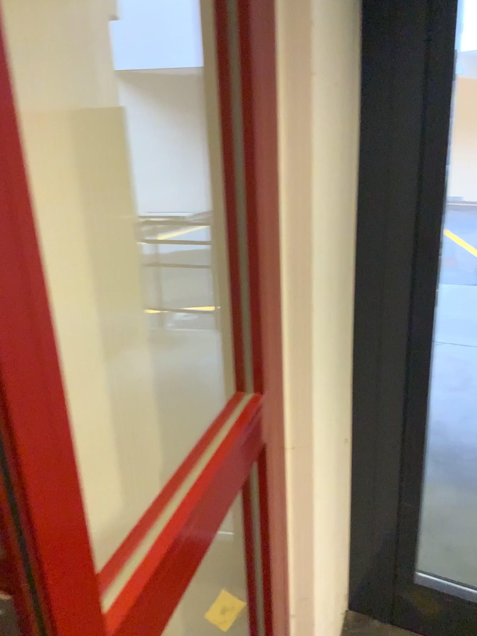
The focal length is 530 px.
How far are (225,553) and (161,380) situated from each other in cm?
45

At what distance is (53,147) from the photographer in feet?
3.81

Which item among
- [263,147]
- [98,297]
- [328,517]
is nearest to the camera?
[263,147]

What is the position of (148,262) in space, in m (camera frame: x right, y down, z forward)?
(-0.18, -0.11, 1.07)

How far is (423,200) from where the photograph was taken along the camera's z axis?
1270 millimetres

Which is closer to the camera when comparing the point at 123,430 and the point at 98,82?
the point at 98,82

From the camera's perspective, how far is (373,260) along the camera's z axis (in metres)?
1.37

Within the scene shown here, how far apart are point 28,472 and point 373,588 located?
5.38ft

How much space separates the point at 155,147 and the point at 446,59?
0.70m

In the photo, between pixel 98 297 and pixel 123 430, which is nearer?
pixel 98 297

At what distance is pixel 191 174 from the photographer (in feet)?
3.22

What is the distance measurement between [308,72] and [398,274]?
24.9 inches

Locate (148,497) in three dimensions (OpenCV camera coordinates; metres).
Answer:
(-0.24, 0.48, 1.42)

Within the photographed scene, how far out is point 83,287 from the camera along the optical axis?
126 centimetres

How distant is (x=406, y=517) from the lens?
1.56 m

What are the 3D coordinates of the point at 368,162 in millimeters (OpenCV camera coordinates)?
(319, -382, 1299)

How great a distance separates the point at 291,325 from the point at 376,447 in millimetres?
710

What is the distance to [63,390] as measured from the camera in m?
1.29

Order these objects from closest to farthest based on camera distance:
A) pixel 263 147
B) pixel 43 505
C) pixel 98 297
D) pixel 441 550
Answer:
pixel 43 505, pixel 263 147, pixel 98 297, pixel 441 550

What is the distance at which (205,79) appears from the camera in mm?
919

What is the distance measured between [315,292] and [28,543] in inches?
29.4

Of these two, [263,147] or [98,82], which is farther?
[98,82]

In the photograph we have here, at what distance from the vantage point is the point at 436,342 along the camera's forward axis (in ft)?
10.6
